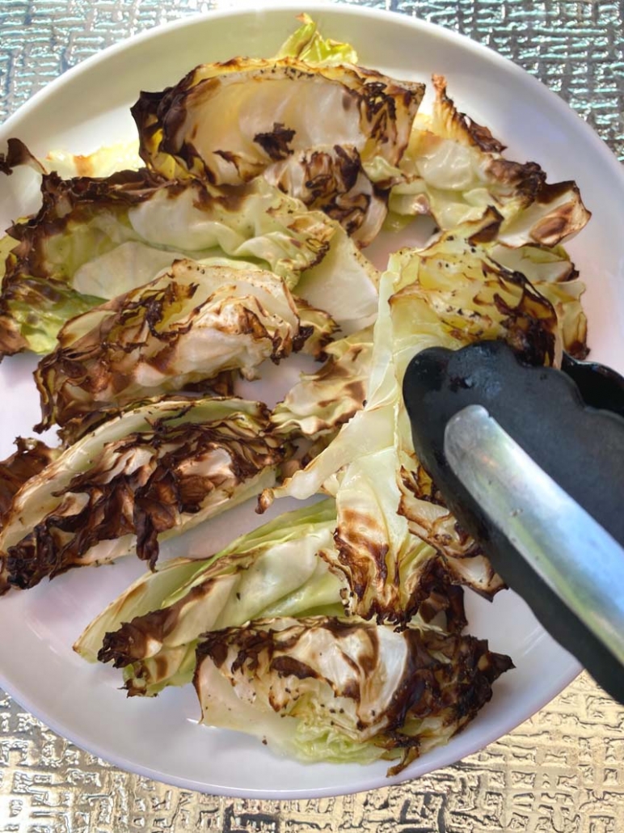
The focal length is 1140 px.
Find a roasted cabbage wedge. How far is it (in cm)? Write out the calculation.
Location: (384, 434)
Edge pixels: (357, 614), (490, 214)
Span in the image = √((490 - 357)² + (614 - 214)²) = 422 px
True span ≈ 14.0 cm
Depth = focal length × true span / span in the image = 1140 × 14.0 / 422 = 37.8 cm
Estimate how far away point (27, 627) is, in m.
0.429
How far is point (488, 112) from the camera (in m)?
0.464
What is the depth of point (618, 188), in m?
0.442
